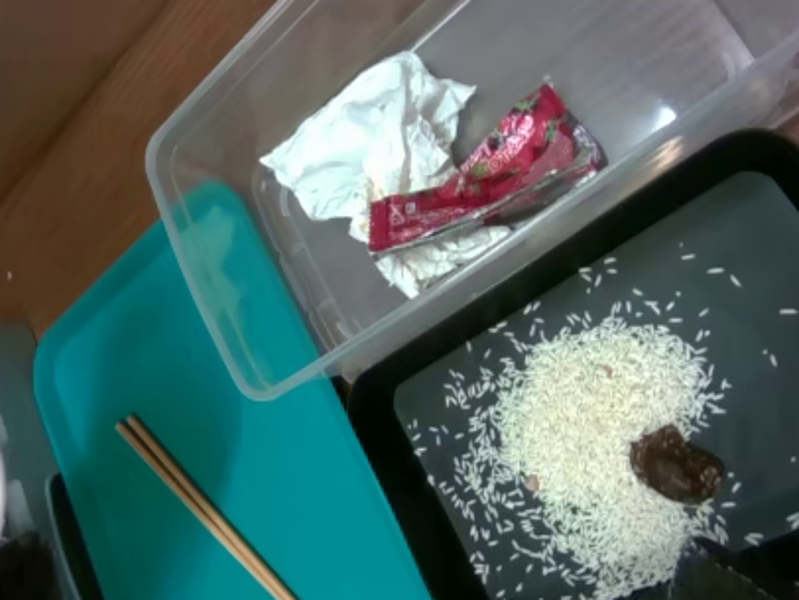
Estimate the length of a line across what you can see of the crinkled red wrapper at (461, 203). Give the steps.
Actual span ~ 12.1 cm
Endpoints: (394, 250), (578, 123)
Span in pixels = sqrt((578 - 394)**2 + (250 - 123)**2) = 224 px
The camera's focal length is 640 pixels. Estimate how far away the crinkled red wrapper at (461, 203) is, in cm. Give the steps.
Depth = focal length * actual span / span in pixels = 640 * 12.1 / 224 = 34.6 cm
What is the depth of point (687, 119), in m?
0.26
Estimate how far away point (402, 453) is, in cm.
41.1
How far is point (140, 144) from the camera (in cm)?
55.4
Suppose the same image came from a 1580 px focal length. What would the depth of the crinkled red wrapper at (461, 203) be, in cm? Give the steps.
Depth = focal length * actual span / span in pixels = 1580 * 12.1 / 224 = 85.3 cm
